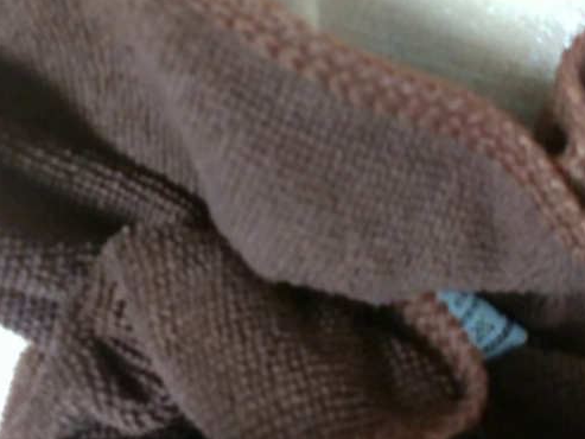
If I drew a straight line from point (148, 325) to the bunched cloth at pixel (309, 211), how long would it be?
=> Around 2.2 cm
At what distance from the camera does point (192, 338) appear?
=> Around 7.9 cm
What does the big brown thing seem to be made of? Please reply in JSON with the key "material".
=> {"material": "woven or knitted fabric"}
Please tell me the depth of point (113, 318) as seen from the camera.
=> Around 8.4 cm
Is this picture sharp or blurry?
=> Rather blurry, with soft detail.
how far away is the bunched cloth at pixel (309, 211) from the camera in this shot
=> Around 8.1 cm
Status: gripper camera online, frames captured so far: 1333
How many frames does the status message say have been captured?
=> 1333 frames
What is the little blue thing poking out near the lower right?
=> It looks like a small blue tag or label with dark markings.
